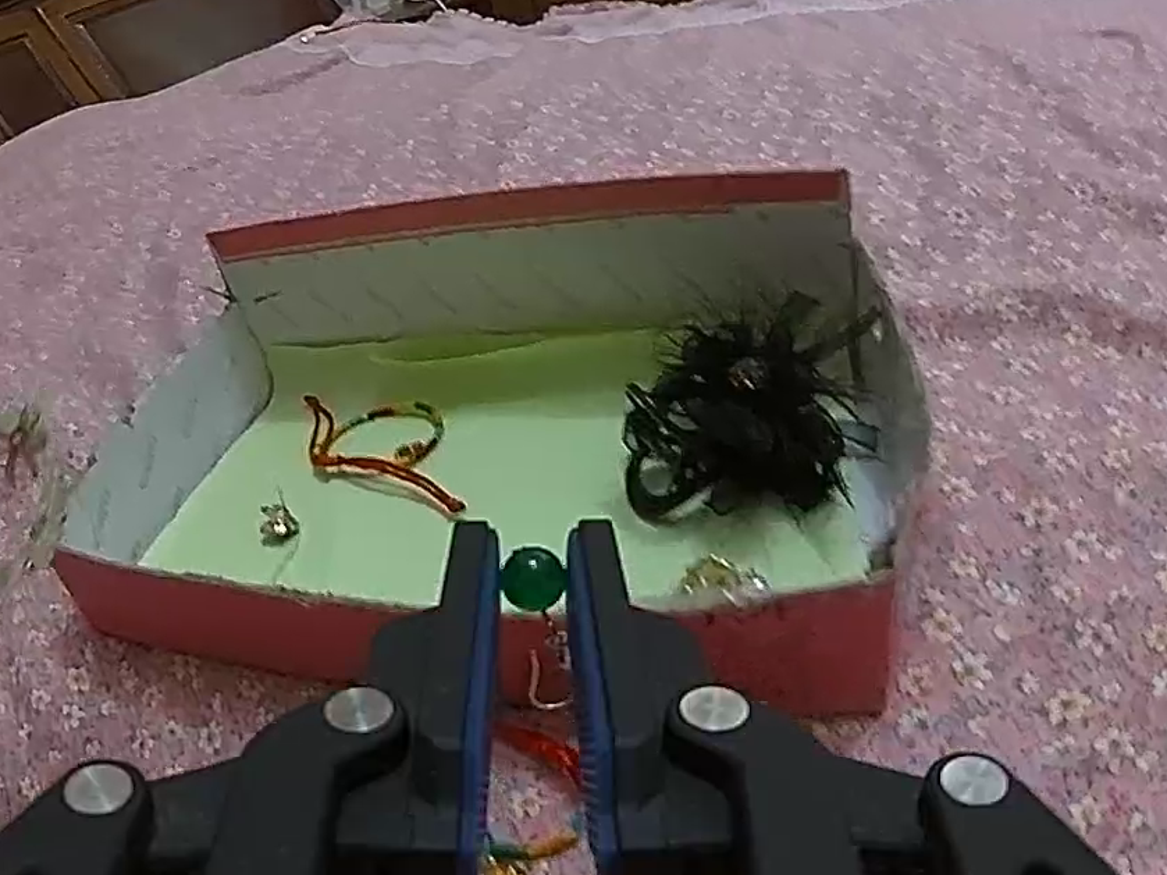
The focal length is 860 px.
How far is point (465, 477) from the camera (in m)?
0.312
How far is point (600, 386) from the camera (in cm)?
33.1
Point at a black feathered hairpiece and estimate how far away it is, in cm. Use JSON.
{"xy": [735, 423], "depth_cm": 25.6}
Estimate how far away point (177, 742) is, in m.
0.231
